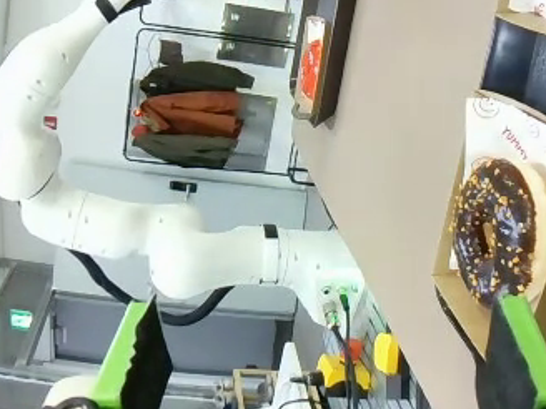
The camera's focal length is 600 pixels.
Is the spot at (225,235) farther from the camera than the spot at (100,167)? True or false? False
Looking at this photo, what's the depth of the spot at (218,389)? Approximately 14.2 feet
Say which is more distant from the camera: the spot at (278,27) or the spot at (27,260). The spot at (27,260)
Find the depth of the spot at (99,127). Approximately 13.6 feet
From this vantage point, how far off is the spot at (132,271)? Approximately 14.6 feet
Give an estimate of the distance between the spot at (100,167) and the spot at (132,271). Approximately 2.7 feet
